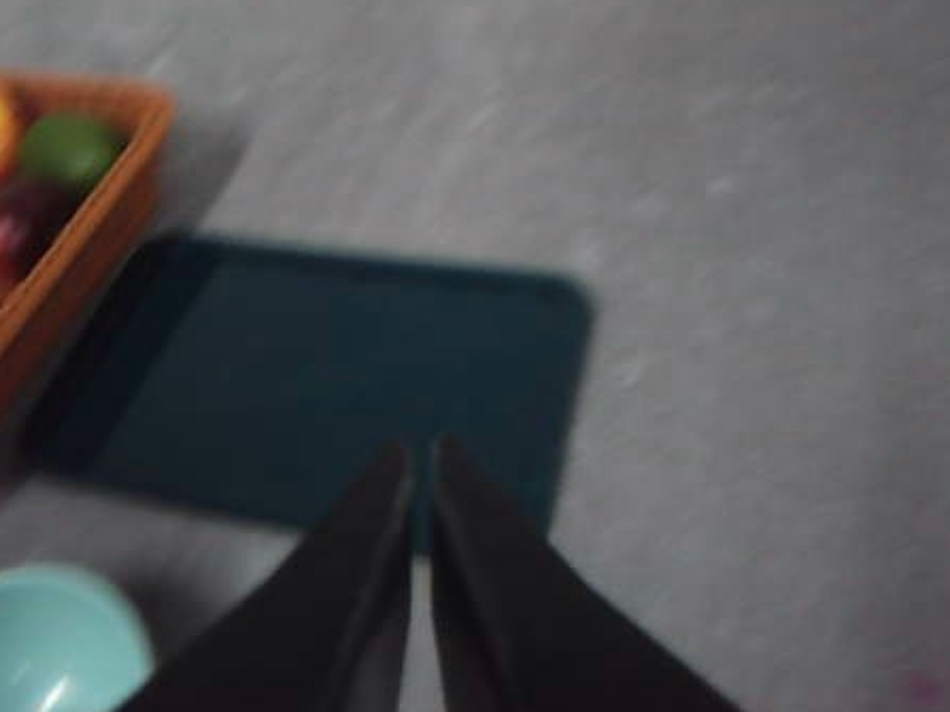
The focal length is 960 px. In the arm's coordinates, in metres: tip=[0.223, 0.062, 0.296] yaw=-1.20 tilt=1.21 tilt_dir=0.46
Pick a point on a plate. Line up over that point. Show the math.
Plate: at (338, 375)
Going straight down, the gripper lands: below the image
Error right in the image ≈ -0.096 m
Error up in the image ≈ 0.239 m
Image right, in the arm's axes = (cos(yaw), sin(yaw)) = (cos(-1.20), sin(-1.20)) = (0.362, -0.932)
Image up, in the arm's axes = (-sin(yaw), cos(yaw)) = (0.932, 0.362)
Move = error right × image right + error up × image up = -0.096 × (0.362, -0.932) + 0.239 × (0.932, 0.362) = (0.188, 0.176) m
New position = tip + move = (0.223, 0.062) + (0.188, 0.176) = (0.411, 0.238) m
Distance to move = √(0.188² + 0.176²) = 0.258 m
Lined up to begin with (within 0.02 m)? 0.258 ≥ 0.02, so no
